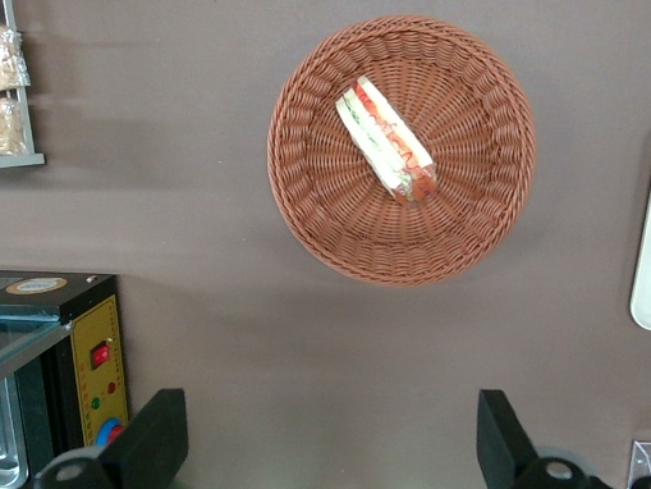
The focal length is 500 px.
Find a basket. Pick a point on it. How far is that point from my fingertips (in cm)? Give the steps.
Where the fingertips would meet: at (336, 397), depth ≈ 16.3 cm
Basket: at (473, 199), depth ≈ 59.5 cm
Forward = object depth - fingertip depth = 59.5 - 16.3 = 43.2 cm
Right of the fingertips ≈ 13.3 cm
Down from the fingertips ≈ -10.0 cm
Distance = √(forward² + right² + down²) = √(43.2² + 13.3² + (-10.0)²) = 46.3 cm
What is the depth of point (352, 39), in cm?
51.8
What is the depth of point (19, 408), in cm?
55.4
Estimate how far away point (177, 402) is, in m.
0.142
